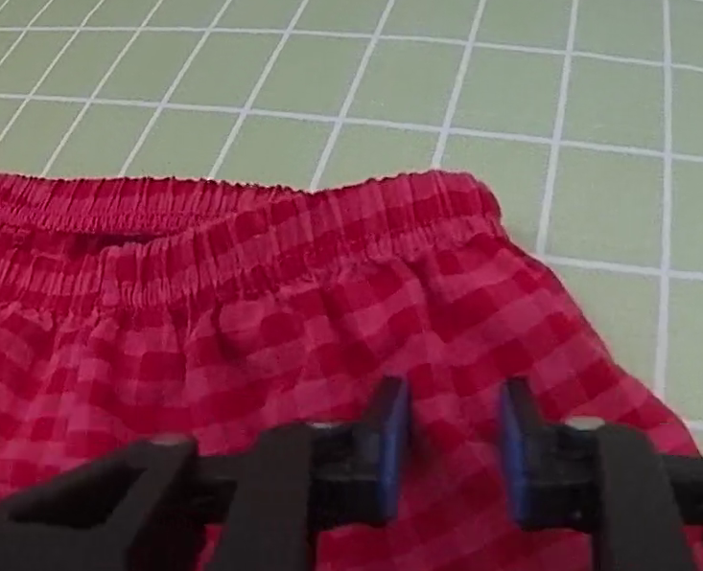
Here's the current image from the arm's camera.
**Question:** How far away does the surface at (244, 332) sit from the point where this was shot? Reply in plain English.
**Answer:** Measured from the camera, the surface at (244, 332) is 18.2 centimeters away.

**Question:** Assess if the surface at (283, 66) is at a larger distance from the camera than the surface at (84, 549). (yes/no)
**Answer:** Yes

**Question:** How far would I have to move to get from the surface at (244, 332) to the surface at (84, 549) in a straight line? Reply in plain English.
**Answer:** The surface at (244, 332) and the surface at (84, 549) are 11.7 centimeters apart.

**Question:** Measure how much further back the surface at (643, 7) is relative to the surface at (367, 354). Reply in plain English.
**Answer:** How much farther the surface at (643, 7) is than the surface at (367, 354) from the camera: 9.1 centimeters.

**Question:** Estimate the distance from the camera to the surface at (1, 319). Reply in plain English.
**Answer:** Measured from the camera, the surface at (1, 319) is 20.0 centimeters away.

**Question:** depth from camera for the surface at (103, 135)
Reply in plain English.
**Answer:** The estimated depth of the surface at (103, 135) from the camera is 26.5 centimeters.

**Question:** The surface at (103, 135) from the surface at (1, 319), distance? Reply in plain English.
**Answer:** The Euclidean distance from the surface at (103, 135) to the surface at (1, 319) measures 9.5 centimeters.

